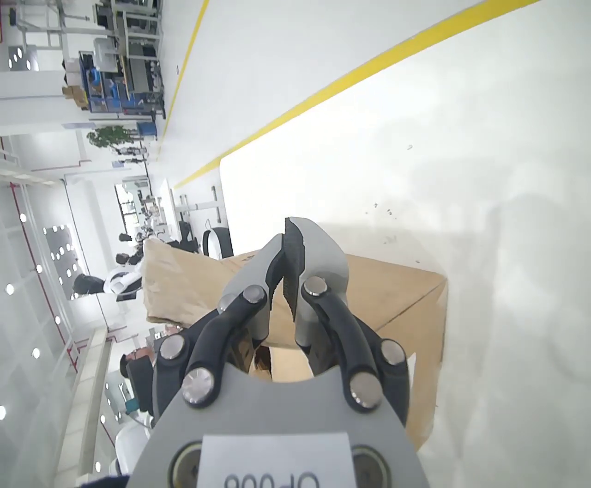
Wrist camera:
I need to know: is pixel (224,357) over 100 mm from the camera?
no
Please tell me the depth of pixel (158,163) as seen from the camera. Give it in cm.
588.8 cm
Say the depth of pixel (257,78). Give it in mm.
1512 mm
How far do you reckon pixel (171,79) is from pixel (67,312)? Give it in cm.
615.8 cm
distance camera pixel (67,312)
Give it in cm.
538.5 cm
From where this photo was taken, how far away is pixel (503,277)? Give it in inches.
7.1 in
